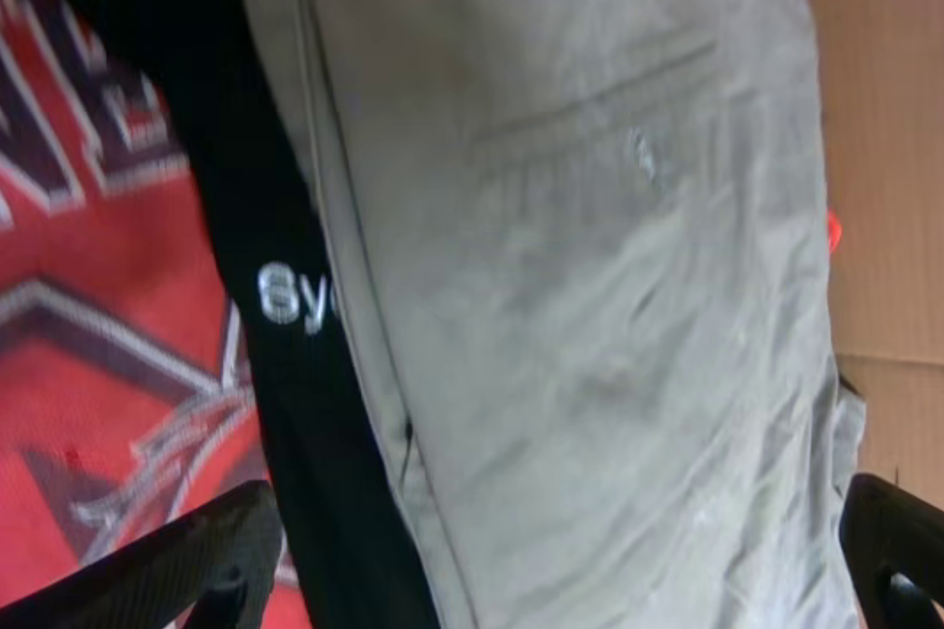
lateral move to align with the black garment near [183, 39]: 3.0 inches left.
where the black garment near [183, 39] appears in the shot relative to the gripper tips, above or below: Above.
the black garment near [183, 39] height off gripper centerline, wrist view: 2.9 inches up.
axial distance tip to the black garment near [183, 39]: 2.3 inches.
